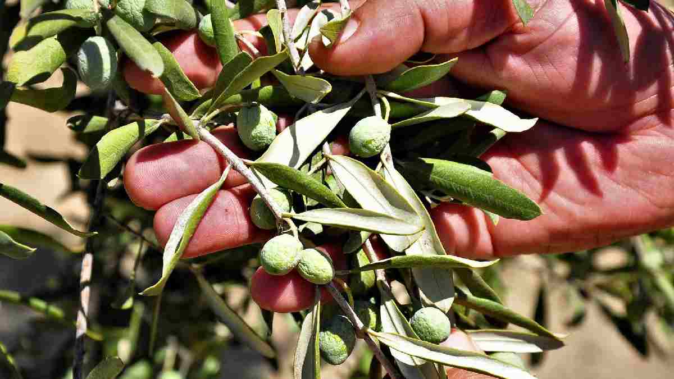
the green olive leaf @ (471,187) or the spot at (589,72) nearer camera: the green olive leaf @ (471,187)
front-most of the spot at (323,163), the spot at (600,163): the spot at (323,163)
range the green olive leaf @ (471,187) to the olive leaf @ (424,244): 0.024 meters
